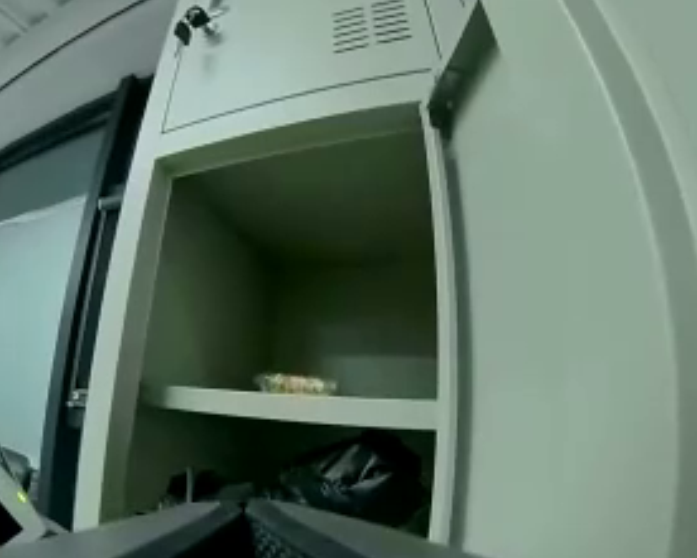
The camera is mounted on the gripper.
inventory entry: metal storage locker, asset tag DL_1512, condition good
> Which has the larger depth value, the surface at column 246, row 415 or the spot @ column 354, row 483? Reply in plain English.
The surface at column 246, row 415, it's more distant.
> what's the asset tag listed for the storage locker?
the asset tag is DL_1512.
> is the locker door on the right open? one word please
yes
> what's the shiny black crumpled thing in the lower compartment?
it looks like a black plastic bag.
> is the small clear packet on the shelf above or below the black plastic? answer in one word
above
